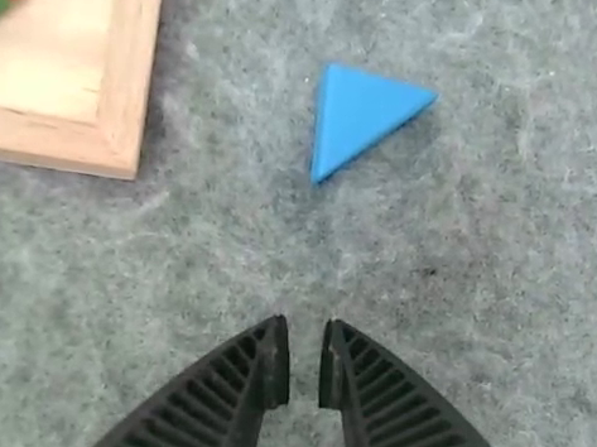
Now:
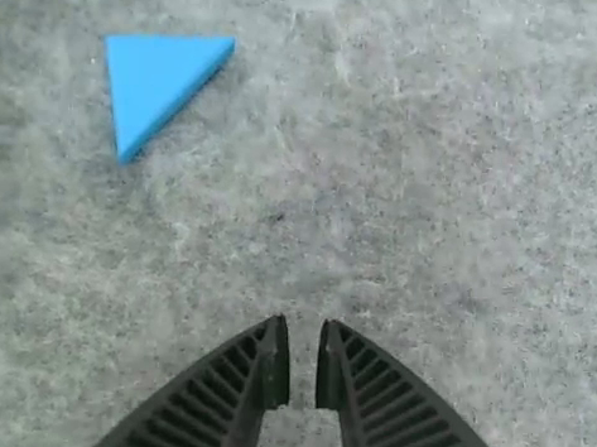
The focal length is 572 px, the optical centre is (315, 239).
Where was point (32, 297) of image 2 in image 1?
[203, 285]
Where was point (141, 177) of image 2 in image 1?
[326, 201]
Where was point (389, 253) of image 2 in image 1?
[521, 333]
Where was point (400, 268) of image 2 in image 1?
[528, 351]
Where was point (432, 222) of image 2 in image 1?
[566, 315]
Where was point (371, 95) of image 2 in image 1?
[541, 178]
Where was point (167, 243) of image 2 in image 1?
[331, 268]
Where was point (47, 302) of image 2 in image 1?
[214, 294]
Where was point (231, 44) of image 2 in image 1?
[433, 99]
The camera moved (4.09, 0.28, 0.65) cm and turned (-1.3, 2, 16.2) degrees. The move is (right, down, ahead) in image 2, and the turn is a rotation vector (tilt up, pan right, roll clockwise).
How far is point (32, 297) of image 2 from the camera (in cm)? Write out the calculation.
Same point in image 1: (203, 285)
Lens distortion: small
With the camera's turn undone = (203, 285) rotated by (1.3, -2, -16.2) degrees = (198, 305)
Parallax in x = 198 - 32 = 166 px
Pixels from centre = 198 - 315 = -117 px
Depth = (focal length * move right - pixels from centre * move ahead) / parallax = (572 * 4.09 - (-117) * 0.65) / 166 = (2339.48 - (-76.05)) / 166 = 2415.53 / 166 = 14.6 cm
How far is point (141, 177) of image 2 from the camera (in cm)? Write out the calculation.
Same point in image 1: (326, 201)
Lens distortion: small
With the camera's turn undone = (326, 201) rotated by (1.3, -2, -16.2) degrees = (293, 189)
Parallax in x = 293 - 141 = 152 px
Pixels from centre = 293 - 315 = -22 px
Depth = (focal length * move right - pixels from centre * move ahead) / parallax = (572 * 4.09 - (-22) * 0.65) / 152 = (2339.48 - (-14.3)) / 152 = 2353.78 / 152 = 15.5 cm
